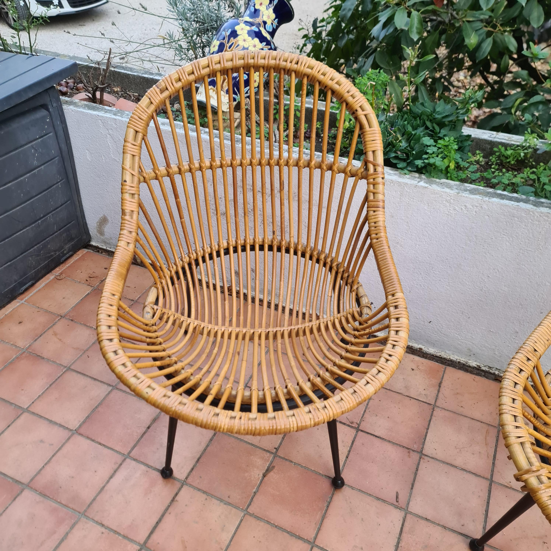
Input: depth of the terracotta floor tile at (76,473)
Output: 5 feet.
Input: quick q: the spot at pixel (64,203) under 4.3 feet from the cam?
Output: No.
Input: Say whether the black metal chair leg at (335,454) is located less than 2 feet from the camera that shot this.
Output: No.
